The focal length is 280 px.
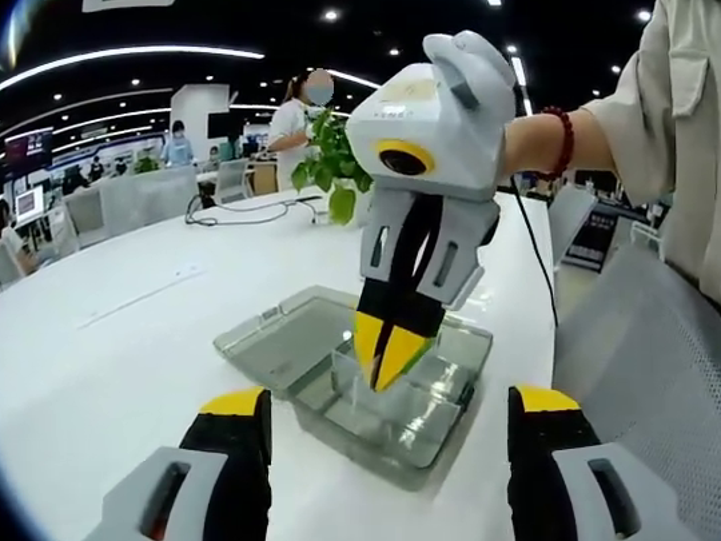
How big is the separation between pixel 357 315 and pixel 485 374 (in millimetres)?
177

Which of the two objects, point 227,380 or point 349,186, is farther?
point 349,186

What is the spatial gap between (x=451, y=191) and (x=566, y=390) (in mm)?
259

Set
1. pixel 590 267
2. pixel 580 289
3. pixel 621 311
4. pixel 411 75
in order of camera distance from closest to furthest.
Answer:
1. pixel 411 75
2. pixel 621 311
3. pixel 580 289
4. pixel 590 267

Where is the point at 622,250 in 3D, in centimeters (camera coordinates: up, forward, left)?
(2.5, 24.1, -33.2)

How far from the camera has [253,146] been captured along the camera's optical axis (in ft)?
15.882

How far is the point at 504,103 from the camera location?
9.4cm

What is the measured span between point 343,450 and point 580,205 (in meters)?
1.528

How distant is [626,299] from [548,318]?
0.486ft

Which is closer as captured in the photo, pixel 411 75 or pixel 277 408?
pixel 411 75

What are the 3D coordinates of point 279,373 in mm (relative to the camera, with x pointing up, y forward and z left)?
(-90, 230, 73)

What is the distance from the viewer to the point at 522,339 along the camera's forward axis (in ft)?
1.004

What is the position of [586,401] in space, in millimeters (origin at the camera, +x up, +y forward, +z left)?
(-133, 188, -219)

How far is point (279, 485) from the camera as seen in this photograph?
155 millimetres

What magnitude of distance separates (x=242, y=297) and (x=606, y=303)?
1.637 feet

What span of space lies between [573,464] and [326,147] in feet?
2.499

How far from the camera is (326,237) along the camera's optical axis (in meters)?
0.668

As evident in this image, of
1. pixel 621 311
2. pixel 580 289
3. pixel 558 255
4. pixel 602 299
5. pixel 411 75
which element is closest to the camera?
pixel 411 75

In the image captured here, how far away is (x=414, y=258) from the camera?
0.171 metres

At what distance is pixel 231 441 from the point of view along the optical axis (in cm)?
6.5

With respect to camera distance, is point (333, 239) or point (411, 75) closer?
point (411, 75)

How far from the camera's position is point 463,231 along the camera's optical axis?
0.146 meters

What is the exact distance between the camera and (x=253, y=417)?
8.2cm
